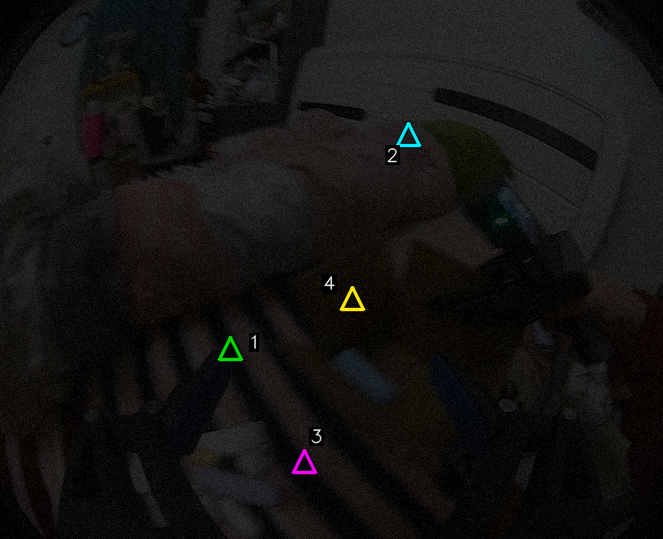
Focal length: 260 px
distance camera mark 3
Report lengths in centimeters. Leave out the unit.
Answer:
23.4
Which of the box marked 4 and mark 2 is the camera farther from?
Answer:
mark 2
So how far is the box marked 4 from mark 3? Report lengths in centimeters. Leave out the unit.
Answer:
19.5
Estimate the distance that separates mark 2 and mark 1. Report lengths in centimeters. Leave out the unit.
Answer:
56.3
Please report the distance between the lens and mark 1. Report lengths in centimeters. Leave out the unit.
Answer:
34.2
